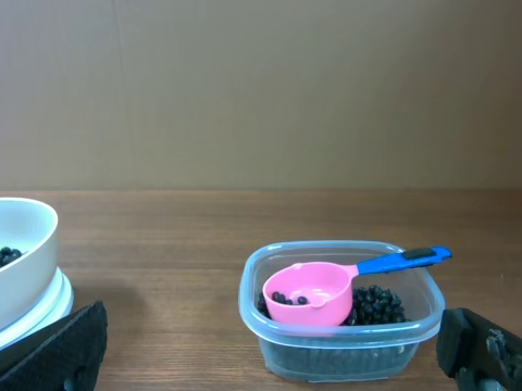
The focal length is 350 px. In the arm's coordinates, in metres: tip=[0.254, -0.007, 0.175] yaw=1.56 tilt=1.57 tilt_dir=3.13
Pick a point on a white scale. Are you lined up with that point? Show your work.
White scale: pixel (50, 308)
Spot straight below the gripper: below the picture
Offset right in the picture ≈ -0.204 m
Offset up in the picture ≈ 0.170 m
Picture right, in the arm's axes = (cos(yaw), sin(yaw)) = (cos(1.56), sin(1.56)) = (0.011, 1.000)
Picture up, in the arm's axes = (-sin(yaw), cos(yaw)) = (-1.000, 0.011)
Move = offset right × picture right + offset up × picture up = -0.204 × (0.011, 1.000) + 0.170 × (-1.000, 0.011) = (-0.172, -0.202) m
Target = tip + move = (0.254, -0.007) + (-0.172, -0.202) = (0.082, -0.209) m
Distance to move = √((-0.172)² + (-0.202)²) = 0.265 m
Lined up (within 0.02 m)? 0.265 ≥ 0.02, so no
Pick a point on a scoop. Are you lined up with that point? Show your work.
Scoop: pixel (314, 280)
Spot straight below the gripper: below the picture
Offset right in the picture ≈ 0.033 m
Offset up in the picture ≈ 0.179 m
Picture right, in the arm's axes = (cos(yaw), sin(yaw)) = (cos(1.56), sin(1.56)) = (0.011, 1.000)
Picture up, in the arm's axes = (-sin(yaw), cos(yaw)) = (-1.000, 0.011)
Move = offset right × picture right + offset up × picture up = 0.033 × (0.011, 1.000) + 0.179 × (-1.000, 0.011) = (-0.179, 0.035) m
Target = tip + move = (0.254, -0.007) + (-0.179, 0.035) = (0.075, 0.028) m
Distance to move = √((-0.179)² + 0.035²) = 0.182 m
Lined up (within 0.02 m)? 0.182 ≥ 0.02, so no
